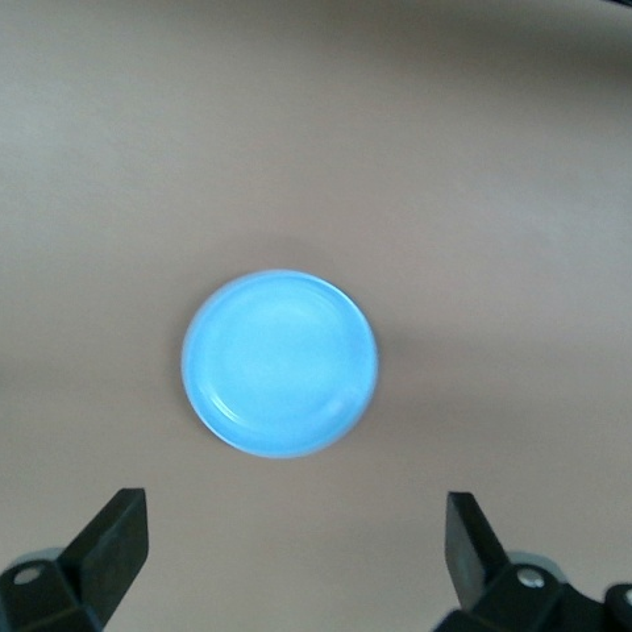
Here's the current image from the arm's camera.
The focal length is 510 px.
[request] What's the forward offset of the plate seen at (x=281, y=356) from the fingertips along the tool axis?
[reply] Approx. 37.8 cm
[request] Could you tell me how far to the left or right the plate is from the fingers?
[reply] 4.3 cm to the left
